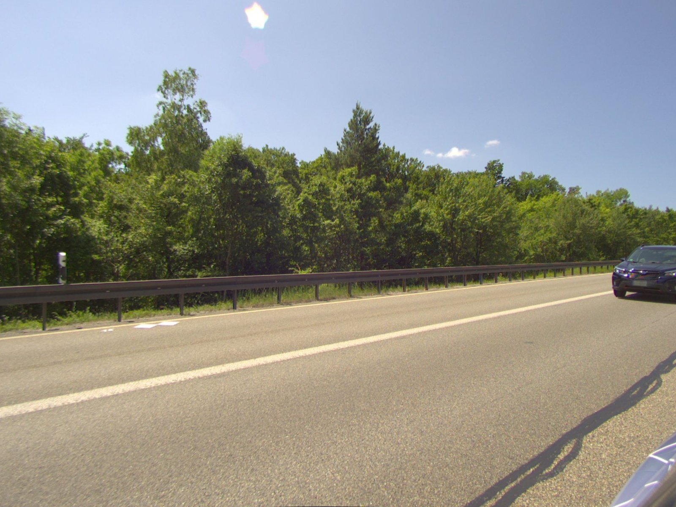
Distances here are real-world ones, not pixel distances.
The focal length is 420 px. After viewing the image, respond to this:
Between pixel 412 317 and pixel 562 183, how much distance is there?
72529 mm

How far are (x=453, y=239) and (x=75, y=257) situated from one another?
21.9 m

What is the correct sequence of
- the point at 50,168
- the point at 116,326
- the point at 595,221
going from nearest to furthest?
1. the point at 116,326
2. the point at 50,168
3. the point at 595,221

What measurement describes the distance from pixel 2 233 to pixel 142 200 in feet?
19.3

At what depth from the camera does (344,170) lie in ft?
81.4

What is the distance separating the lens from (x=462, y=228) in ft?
90.0

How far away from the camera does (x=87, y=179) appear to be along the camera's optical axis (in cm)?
1923

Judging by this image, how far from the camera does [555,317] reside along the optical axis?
365 inches

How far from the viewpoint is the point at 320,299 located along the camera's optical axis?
12112mm

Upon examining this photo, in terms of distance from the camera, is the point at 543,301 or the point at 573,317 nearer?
the point at 573,317

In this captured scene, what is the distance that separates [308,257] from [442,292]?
915cm

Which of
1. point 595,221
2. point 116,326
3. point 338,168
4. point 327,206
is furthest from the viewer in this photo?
point 595,221

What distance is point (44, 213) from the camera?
14.5m

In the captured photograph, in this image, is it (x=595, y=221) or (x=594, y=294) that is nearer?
(x=594, y=294)

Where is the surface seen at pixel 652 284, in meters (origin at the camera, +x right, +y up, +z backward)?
(9.30, -0.87, -12.72)

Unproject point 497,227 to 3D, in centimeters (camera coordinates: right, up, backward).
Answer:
(1089, 172, -2900)

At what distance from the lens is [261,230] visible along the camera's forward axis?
67.8ft

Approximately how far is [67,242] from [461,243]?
72.3ft

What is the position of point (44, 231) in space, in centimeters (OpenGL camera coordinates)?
(-1042, 74, -1458)

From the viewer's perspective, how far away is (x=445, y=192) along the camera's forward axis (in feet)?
92.6

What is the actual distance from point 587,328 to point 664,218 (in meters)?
73.8

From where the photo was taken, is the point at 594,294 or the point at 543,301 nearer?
the point at 543,301

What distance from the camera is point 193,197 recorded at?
1898 cm
